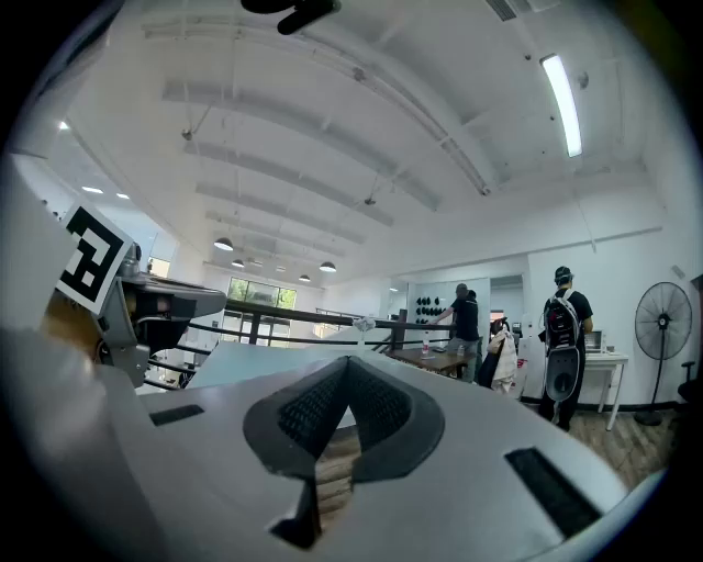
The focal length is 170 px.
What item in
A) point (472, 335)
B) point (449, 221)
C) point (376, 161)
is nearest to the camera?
point (472, 335)

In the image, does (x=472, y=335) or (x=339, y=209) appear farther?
(x=339, y=209)

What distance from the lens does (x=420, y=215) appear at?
150.89 inches

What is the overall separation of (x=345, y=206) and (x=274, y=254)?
3.709m

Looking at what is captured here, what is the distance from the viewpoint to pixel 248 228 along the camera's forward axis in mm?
4632

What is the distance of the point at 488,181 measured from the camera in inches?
84.49

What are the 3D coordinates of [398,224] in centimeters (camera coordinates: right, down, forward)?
(128.2, -146.9, 445.3)

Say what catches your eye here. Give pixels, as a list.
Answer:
- standing fan [662, 323]

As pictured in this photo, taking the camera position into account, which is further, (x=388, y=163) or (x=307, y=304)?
(x=307, y=304)

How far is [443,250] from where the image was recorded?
314.8 cm

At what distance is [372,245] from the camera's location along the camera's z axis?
17.107 feet

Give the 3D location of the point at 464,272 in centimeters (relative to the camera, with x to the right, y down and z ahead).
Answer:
(292.8, -10.1, 387.4)

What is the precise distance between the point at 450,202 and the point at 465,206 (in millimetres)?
401

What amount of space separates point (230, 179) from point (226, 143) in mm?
1049

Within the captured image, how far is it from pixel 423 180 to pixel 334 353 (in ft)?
10.902

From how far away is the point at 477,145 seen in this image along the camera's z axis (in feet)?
5.300

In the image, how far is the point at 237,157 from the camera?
255.2 centimetres

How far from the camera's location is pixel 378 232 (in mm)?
4983
